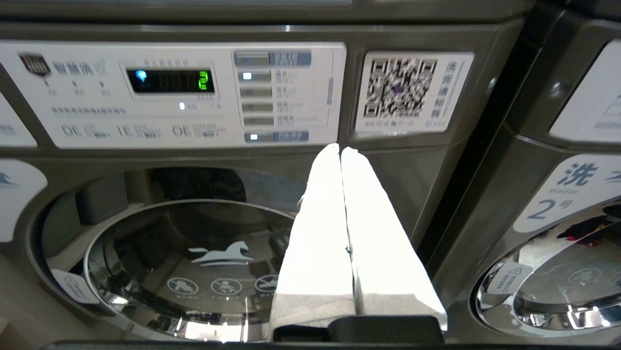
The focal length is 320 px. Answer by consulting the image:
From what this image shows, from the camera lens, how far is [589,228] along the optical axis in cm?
46.9

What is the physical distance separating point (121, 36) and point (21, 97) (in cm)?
12.3

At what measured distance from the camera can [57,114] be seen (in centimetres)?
29.7

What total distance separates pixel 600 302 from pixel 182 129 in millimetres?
862

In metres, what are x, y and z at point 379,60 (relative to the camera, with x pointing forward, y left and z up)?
(0.282, -0.065, 0.106)

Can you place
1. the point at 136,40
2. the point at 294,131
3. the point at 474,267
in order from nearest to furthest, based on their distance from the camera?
the point at 136,40
the point at 294,131
the point at 474,267

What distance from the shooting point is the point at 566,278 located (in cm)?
59.0

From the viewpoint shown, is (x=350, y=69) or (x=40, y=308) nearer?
(x=350, y=69)

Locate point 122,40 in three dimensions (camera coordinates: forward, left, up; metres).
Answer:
(0.249, 0.143, 0.109)

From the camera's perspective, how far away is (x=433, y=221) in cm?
57.5

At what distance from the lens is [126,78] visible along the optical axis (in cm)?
27.2

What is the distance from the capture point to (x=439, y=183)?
41.4 cm

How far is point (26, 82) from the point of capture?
0.906ft

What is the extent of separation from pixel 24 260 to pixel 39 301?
142 millimetres

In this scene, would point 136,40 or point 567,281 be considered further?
point 567,281

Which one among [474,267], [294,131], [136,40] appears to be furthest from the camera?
[474,267]

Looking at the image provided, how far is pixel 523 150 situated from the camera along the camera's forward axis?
15.13 inches

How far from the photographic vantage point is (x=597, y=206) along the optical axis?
0.426 meters

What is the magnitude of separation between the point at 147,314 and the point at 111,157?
388mm

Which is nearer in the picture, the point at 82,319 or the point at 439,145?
the point at 439,145

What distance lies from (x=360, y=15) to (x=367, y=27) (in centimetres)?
1.2

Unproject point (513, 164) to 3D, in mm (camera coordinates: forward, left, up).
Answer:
(401, -266, 19)

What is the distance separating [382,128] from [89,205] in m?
0.378
